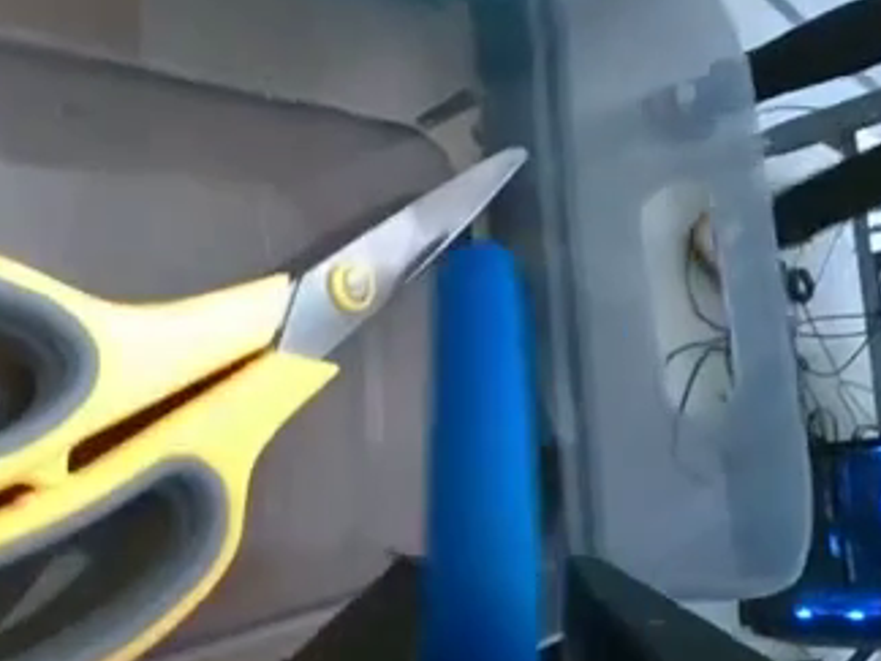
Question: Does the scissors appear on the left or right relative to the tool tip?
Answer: left

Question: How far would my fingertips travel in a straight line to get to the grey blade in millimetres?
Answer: 126 millimeters

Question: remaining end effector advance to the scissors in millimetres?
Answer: 67 millimeters

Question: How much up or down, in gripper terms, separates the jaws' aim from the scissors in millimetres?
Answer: up 7 millimeters

